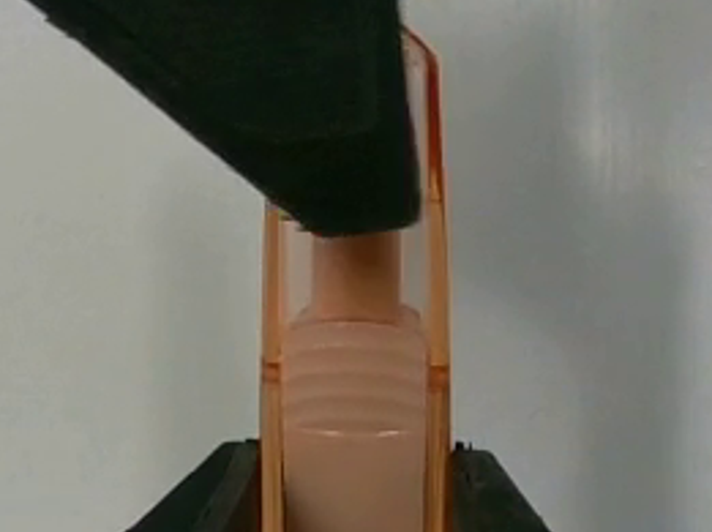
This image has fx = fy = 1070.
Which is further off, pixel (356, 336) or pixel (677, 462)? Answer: pixel (677, 462)
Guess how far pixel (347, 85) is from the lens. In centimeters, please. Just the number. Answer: 10.7
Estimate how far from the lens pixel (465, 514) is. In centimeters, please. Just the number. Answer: 11.6
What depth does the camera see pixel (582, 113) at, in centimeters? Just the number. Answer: 35.1
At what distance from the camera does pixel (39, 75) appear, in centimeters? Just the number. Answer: 41.5
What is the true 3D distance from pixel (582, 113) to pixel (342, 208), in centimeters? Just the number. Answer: 25.1
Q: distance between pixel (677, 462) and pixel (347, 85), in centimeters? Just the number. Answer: 25.8
